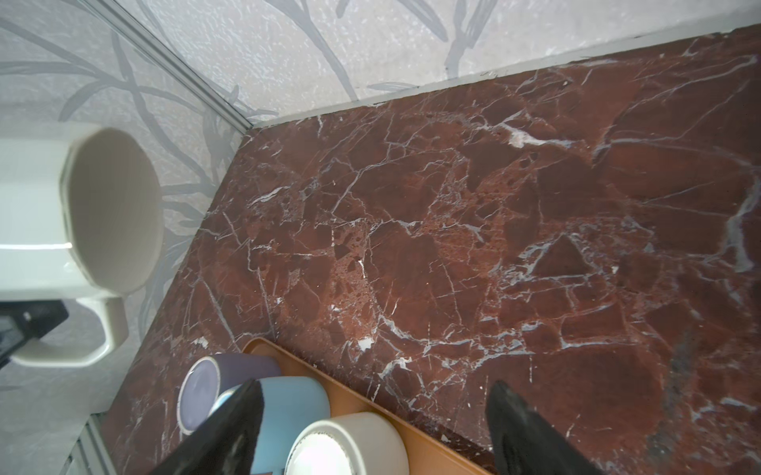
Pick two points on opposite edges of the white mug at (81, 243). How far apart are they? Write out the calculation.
True size ≈ 12.0 cm
Opposite edges: (81, 123), (81, 366)
Apparent size = 366 − 123 = 243 px
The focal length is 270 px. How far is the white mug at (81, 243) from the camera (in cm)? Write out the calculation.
Distance from the camera = focal length × true size ÷ apparent size = 270 × 12.0 ÷ 243 = 13.3 cm
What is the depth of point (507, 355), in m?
0.246
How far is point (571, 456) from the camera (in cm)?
6.1
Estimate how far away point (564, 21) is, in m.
0.325
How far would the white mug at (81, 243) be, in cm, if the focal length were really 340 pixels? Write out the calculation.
Distance from the camera = focal length × true size ÷ apparent size = 340 × 12.0 ÷ 243 = 16.8 cm
